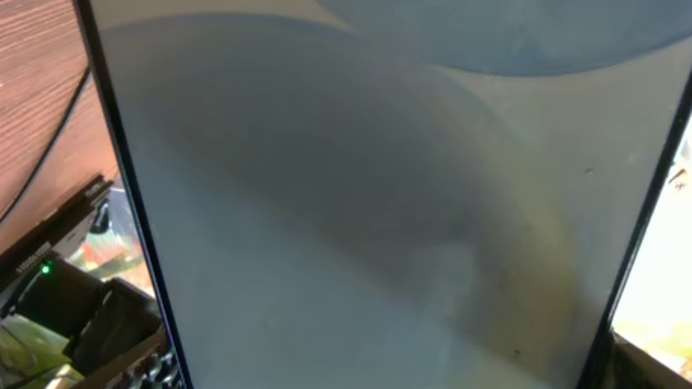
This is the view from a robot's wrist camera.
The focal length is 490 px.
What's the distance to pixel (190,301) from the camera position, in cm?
8.6 cm

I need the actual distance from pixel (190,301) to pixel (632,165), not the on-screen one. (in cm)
7.3 cm

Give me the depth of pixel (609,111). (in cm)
6.5 cm

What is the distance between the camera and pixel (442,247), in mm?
77 mm

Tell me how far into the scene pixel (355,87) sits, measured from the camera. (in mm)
66 mm

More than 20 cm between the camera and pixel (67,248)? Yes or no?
Yes

